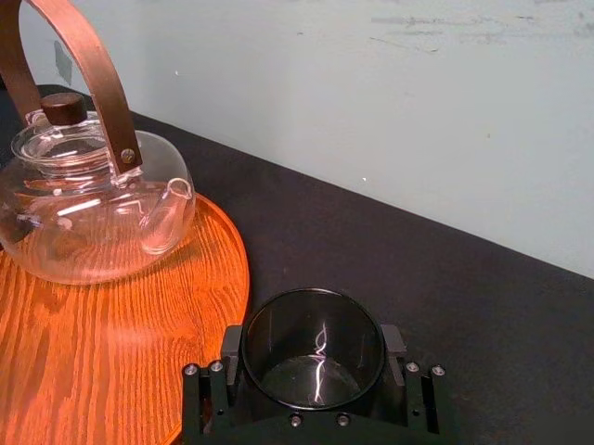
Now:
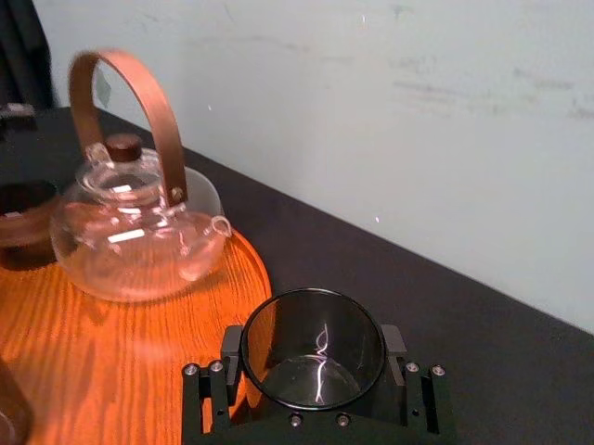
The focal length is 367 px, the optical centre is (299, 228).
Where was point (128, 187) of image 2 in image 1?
[73, 153]
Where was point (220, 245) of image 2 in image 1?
[182, 211]
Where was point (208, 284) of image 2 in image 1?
[179, 258]
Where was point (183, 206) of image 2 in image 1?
[138, 170]
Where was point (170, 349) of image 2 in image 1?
[135, 331]
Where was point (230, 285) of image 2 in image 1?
[203, 258]
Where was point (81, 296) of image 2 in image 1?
[35, 282]
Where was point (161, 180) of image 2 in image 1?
[106, 139]
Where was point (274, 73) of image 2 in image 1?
[240, 24]
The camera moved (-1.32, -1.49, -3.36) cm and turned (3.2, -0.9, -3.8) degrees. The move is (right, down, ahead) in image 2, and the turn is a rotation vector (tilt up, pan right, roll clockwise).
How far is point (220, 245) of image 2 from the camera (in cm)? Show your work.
In image 1: (182, 211)
Lens distortion: small
Corrected for the turn = (182, 211) rotated by (-3.2, 0.9, 3.8) degrees = (189, 224)
Shift in x = 189 - 220 = -31 px
Pixels from centre = 189 - 299 = -110 px
Depth = (focal length · move right - pixels from centre · move ahead) / shift = (367 · (-1.32) - (-110) · (-3.36)) / (-31) = (-484.44 - 369.6) / (-31) = -854.04 / (-31) = 27.5 cm
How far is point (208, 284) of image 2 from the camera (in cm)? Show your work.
In image 1: (179, 258)
Lens distortion: small
Corrected for the turn = (179, 258) rotated by (-3.2, 0.9, 3.8) degrees = (182, 271)
Shift in x = 182 - 208 = -26 px
Pixels from centre = 182 - 299 = -117 px
Depth = (focal length · move right - pixels from centre · move ahead) / shift = (367 · (-1.32) - (-117) · (-3.36)) / (-26) = (-484.44 - 393.12) / (-26) = -877.56 / (-26) = 33.8 cm
